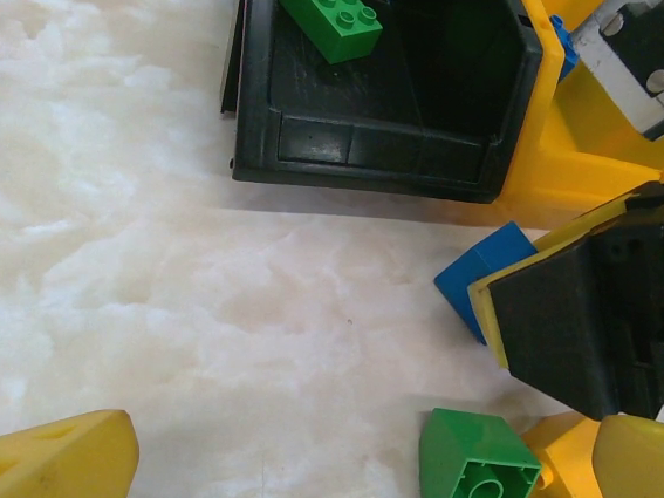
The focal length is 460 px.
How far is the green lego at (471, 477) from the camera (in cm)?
16.1
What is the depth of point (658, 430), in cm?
8.2
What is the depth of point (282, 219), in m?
0.200
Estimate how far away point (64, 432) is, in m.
0.080
